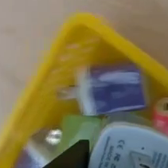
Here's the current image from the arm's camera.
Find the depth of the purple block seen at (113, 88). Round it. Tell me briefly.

The camera is separated from the purple block seen at (113, 88) by 11 cm.

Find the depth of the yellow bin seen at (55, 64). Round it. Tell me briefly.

The camera is separated from the yellow bin seen at (55, 64) by 11 cm.

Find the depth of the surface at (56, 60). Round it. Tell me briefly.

The camera is separated from the surface at (56, 60) by 11 cm.

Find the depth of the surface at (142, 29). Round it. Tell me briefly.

The camera is separated from the surface at (142, 29) by 15 cm.

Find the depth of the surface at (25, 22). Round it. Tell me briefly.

The camera is separated from the surface at (25, 22) by 17 cm.

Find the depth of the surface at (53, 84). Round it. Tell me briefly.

The camera is separated from the surface at (53, 84) by 13 cm.

